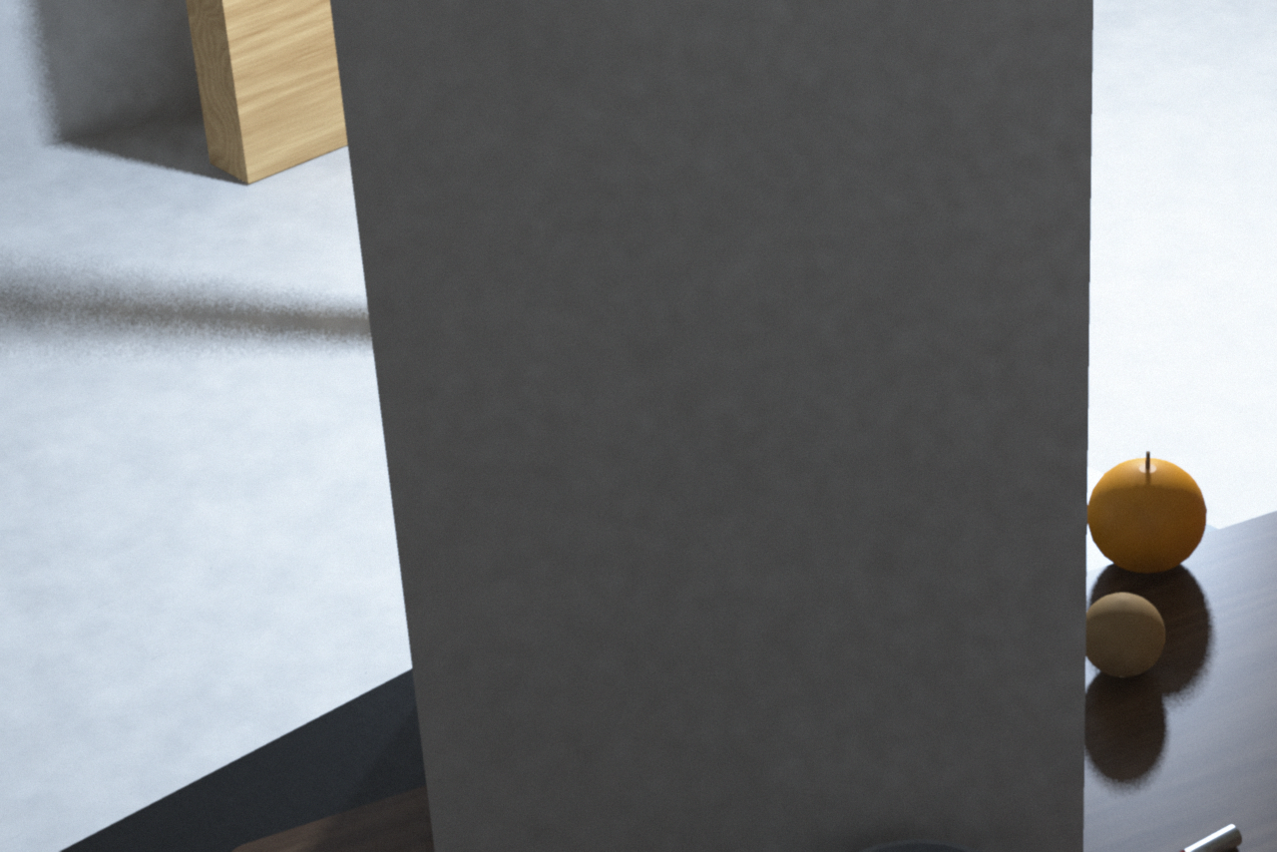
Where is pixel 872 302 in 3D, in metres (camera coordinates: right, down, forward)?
(0.090, -0.047, 1.175)

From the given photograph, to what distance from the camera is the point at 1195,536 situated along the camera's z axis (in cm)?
161.8

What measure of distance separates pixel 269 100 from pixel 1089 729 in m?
2.246

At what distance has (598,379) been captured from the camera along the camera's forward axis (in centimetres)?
118.2

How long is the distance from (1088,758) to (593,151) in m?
0.513

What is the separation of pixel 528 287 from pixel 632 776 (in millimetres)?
235

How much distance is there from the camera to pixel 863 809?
1.297 m

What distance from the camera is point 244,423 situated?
3.143m

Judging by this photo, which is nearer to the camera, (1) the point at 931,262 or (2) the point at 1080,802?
(1) the point at 931,262

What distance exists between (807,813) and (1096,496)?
0.394 metres

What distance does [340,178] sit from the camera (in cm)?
363.3

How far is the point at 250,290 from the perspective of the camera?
3.397 metres

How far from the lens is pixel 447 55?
111.0 cm

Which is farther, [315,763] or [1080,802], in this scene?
[315,763]

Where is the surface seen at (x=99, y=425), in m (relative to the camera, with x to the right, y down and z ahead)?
(-0.556, -0.001, 3.158)

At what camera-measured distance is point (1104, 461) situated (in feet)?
9.749
